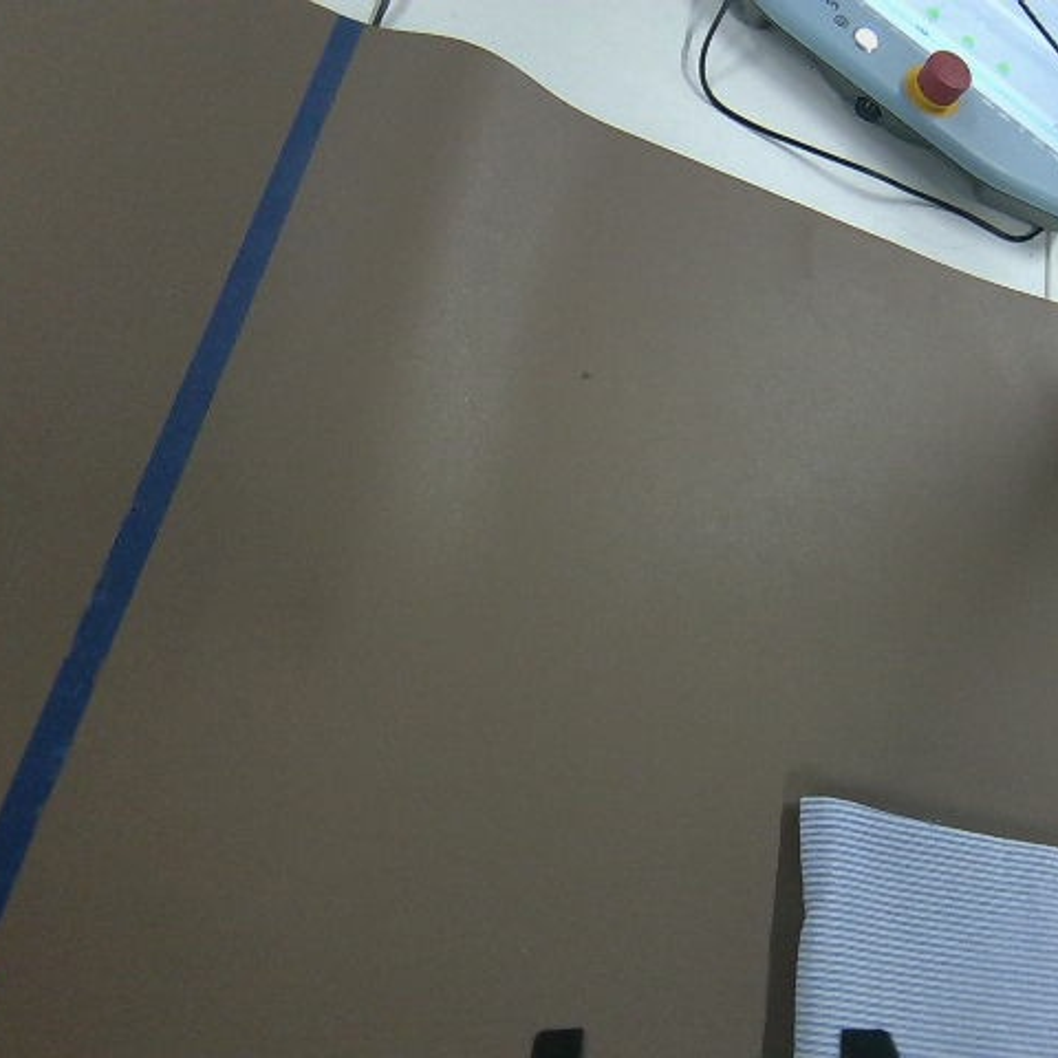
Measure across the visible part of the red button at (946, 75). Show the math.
Physical size ≈ 3.0 cm
Edges: (925, 96), (963, 59)
Apparent size = √((963 − 925)² + (96 − 59)²) = 53 px
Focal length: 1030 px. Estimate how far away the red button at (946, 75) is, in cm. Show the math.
Distance from the camera = focal length × physical size ÷ apparent size = 1030 × 3.0 ÷ 53 = 58.3 cm
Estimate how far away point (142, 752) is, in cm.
28.5
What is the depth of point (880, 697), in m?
0.372
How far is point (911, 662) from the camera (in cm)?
38.2
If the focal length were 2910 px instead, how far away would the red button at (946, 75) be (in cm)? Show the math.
Distance from the camera = focal length × physical size ÷ apparent size = 2910 × 3.0 ÷ 53 = 164.7 cm
